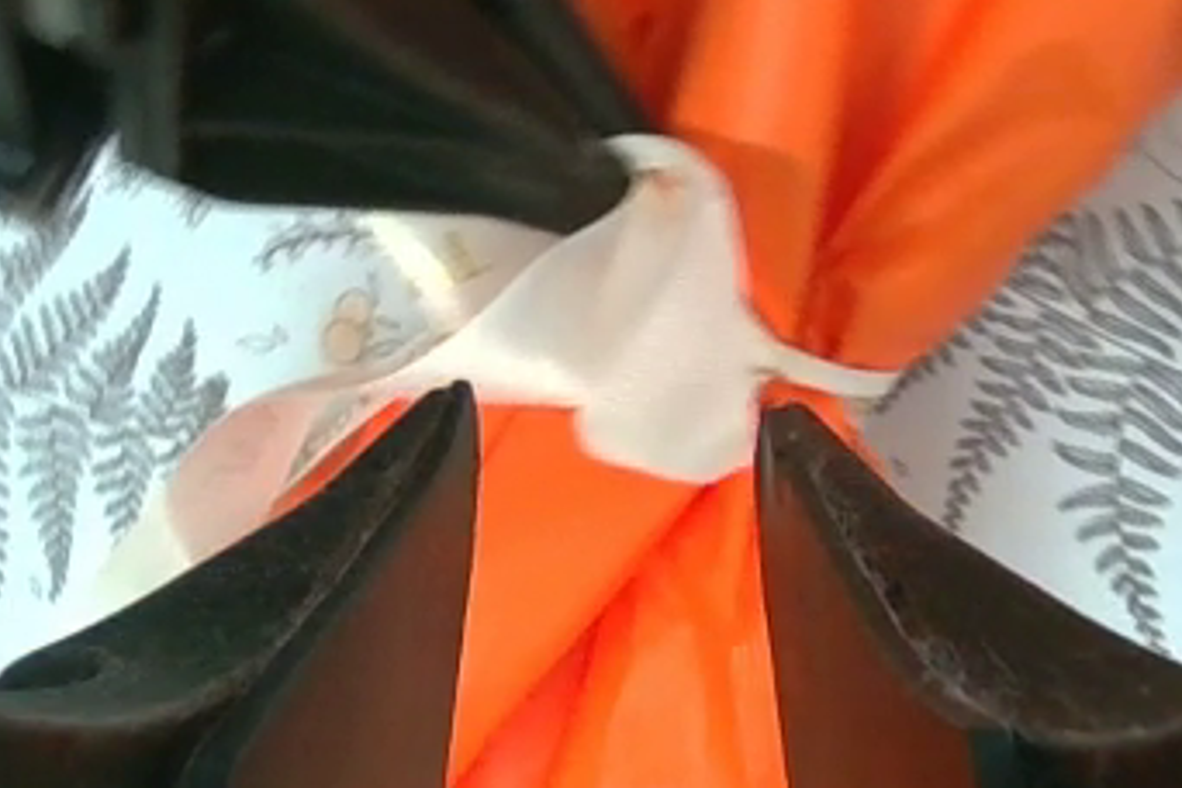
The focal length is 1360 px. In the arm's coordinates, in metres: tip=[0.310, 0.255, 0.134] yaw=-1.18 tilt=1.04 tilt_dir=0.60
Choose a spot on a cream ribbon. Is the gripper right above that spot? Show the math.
Cream ribbon: at (627, 326)
Spot straight below the gripper: (832, 433)
Error right in the picture ≈ -0.015 m
Error up in the picture ≈ 0.015 m
Picture right, in the arm's axes = (cos(yaw), sin(yaw)) = (cos(-1.18), sin(-1.18)) = (0.381, -0.925)
Picture up, in the arm's axes = (-sin(yaw), cos(yaw)) = (0.925, 0.381)
Move = error right × picture right + error up × picture up = -0.015 × (0.381, -0.925) + 0.015 × (0.925, 0.381) = (0.008, 0.020) m
Goal = tip + move = (0.310, 0.255) + (0.008, 0.020) = (0.318, 0.275) m
Length of the move = √(0.008² + 0.020²) = 0.022 m
Lined up (within 0.02 m)? 0.022 ≥ 0.02, so no
